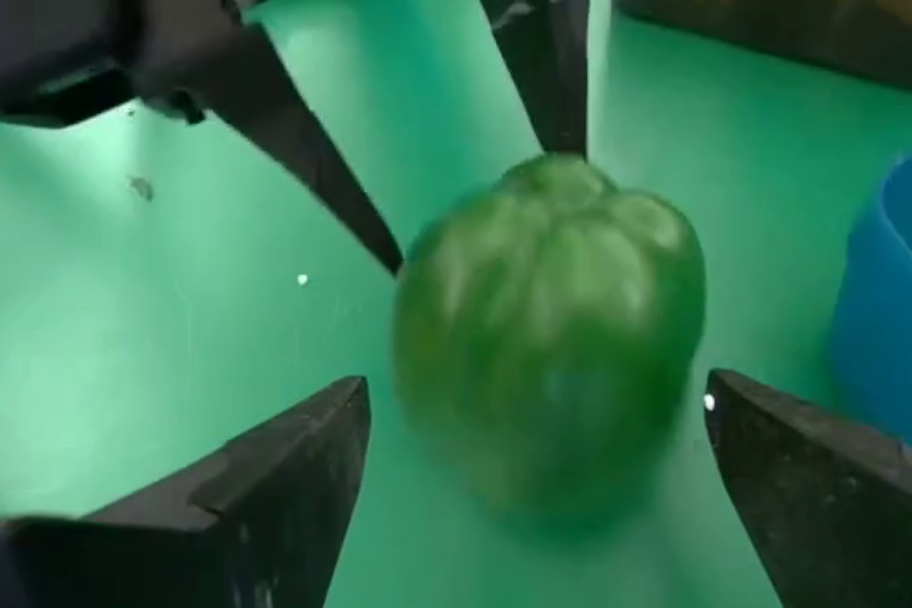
[request] The green pepper less wide than 10 cm? Return a boolean.
[reply] True
[request] The green pepper is how far from the camera? Answer in a sentence.
[reply] The picture puts the green pepper at a depth of 11.7 cm.
